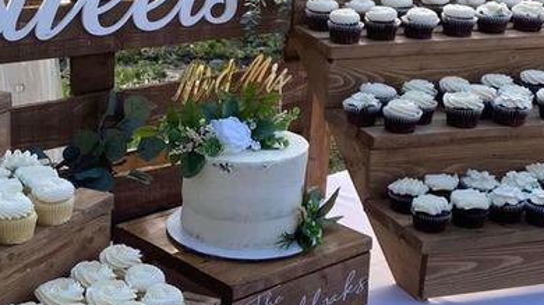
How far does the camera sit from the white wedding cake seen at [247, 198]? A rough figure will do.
1.8 meters.

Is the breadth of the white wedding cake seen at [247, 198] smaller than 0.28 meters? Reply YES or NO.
YES.

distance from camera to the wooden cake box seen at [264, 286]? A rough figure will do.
1.8 meters.

